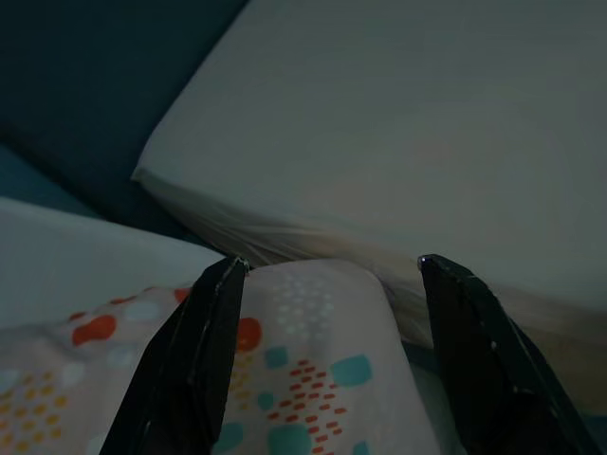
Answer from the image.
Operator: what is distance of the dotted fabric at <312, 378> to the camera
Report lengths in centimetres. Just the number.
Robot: 30.0
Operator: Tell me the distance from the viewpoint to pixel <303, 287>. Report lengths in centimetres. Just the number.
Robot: 36.6
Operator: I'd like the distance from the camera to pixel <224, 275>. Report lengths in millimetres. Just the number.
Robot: 93
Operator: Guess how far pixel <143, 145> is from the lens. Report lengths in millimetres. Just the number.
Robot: 632
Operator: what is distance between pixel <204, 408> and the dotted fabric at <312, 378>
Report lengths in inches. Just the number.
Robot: 9.5
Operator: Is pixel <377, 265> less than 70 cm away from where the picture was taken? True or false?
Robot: true
